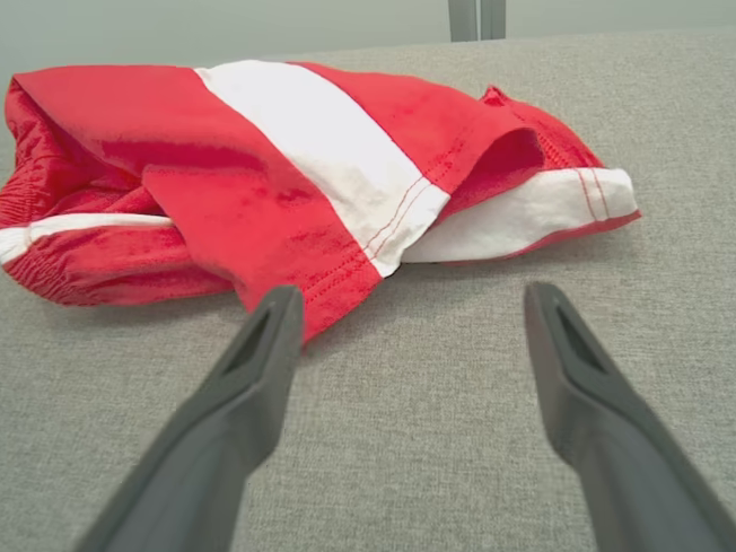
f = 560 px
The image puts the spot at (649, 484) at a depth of 68 mm.
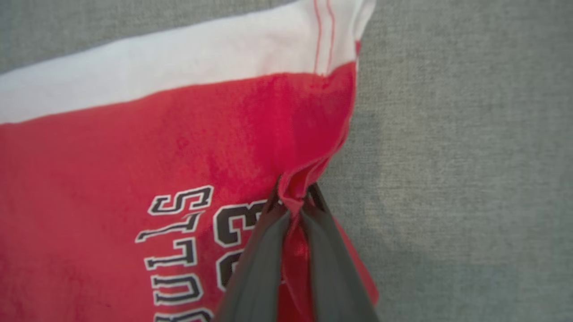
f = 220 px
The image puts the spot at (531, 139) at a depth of 87 mm.
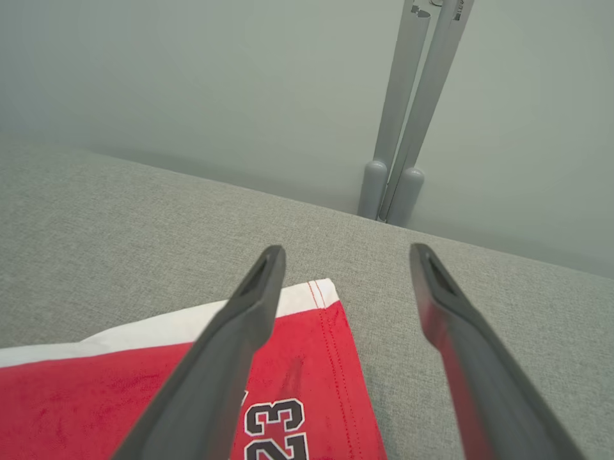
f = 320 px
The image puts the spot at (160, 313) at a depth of 233 mm.
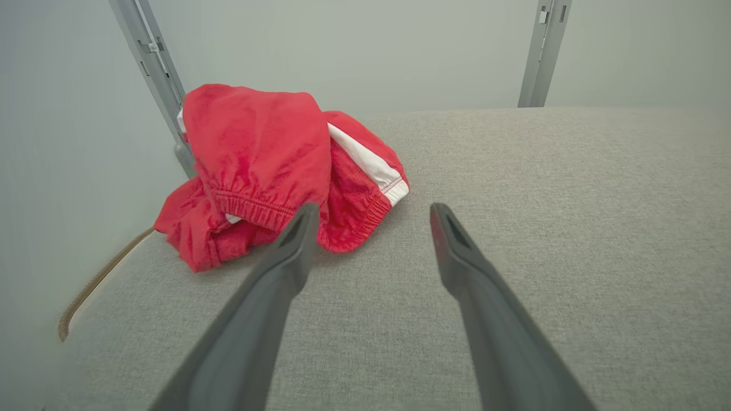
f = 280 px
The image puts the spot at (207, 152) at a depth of 213 mm.
